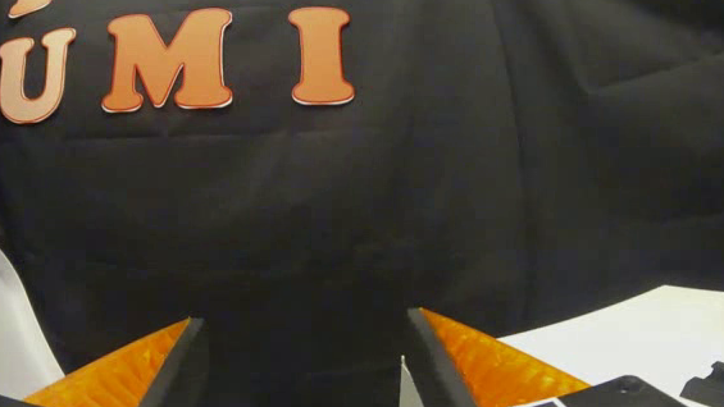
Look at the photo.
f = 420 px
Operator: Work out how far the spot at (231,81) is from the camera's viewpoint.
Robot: Approx. 109.7 centimetres.
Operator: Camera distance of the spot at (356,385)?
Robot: Approx. 115.4 centimetres.
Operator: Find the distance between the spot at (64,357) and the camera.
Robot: Approx. 108.7 centimetres.
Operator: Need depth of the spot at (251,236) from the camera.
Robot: Approx. 111.4 centimetres.
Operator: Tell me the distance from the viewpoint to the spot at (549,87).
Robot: Approx. 111.2 centimetres.
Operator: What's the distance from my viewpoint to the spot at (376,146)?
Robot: Approx. 116.2 centimetres.
